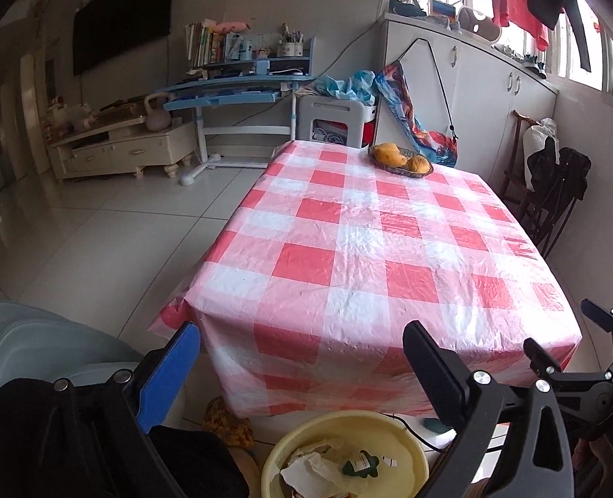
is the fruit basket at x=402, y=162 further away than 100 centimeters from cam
No.
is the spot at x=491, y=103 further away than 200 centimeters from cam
No.
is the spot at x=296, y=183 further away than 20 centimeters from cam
Yes.
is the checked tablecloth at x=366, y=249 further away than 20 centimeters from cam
Yes.
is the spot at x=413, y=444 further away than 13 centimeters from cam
Yes.
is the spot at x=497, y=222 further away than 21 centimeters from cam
Yes.
